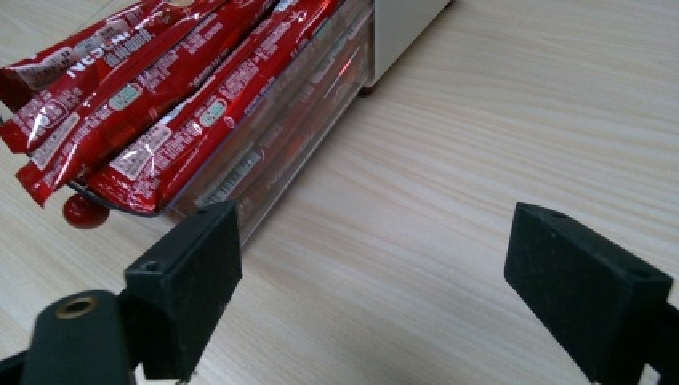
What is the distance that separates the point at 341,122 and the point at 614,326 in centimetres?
17.6

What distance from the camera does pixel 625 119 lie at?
20.3 cm

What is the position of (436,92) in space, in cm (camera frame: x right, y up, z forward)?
(6.4, 6.5, 22.7)

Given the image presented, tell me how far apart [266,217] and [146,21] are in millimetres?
108

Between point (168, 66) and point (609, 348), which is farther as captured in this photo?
point (168, 66)

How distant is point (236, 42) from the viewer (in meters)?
0.16

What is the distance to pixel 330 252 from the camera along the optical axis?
0.17 meters

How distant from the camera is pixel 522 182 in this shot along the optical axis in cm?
18.5

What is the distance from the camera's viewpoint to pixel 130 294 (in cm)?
6.1

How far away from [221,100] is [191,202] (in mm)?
44

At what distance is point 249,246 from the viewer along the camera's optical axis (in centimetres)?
17.6

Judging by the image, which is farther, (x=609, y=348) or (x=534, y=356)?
(x=534, y=356)

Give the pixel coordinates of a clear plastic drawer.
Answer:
(274, 161)

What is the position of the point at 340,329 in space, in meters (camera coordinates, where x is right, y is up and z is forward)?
(0.001, -0.060, 0.151)

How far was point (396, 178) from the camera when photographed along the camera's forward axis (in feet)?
0.63

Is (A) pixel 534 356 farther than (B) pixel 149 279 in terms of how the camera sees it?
Yes

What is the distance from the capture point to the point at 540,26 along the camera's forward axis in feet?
0.85
